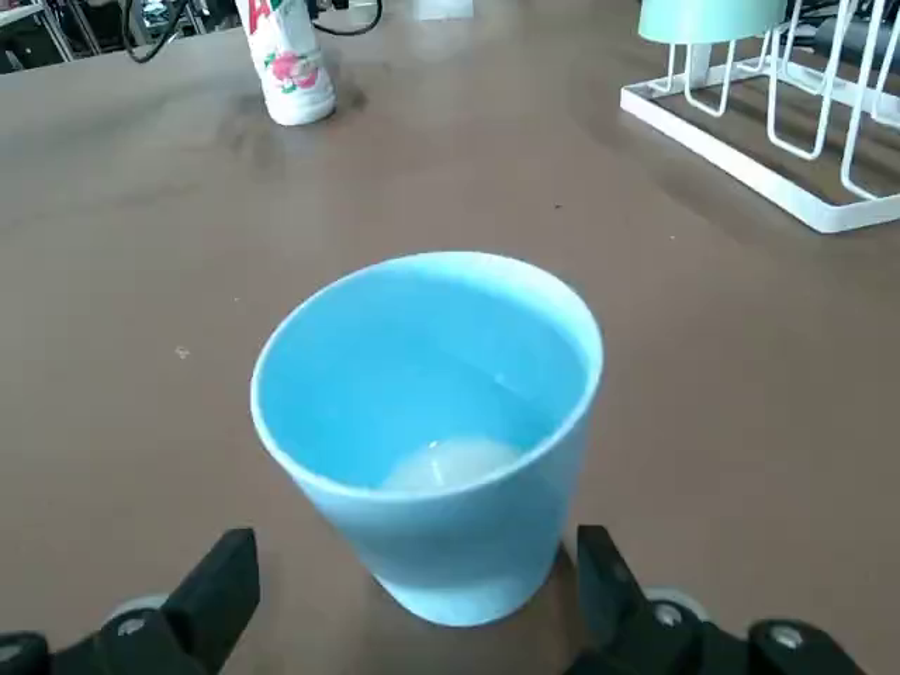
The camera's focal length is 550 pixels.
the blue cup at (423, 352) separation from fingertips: 5.1 cm
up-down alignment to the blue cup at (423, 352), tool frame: up 5.0 cm
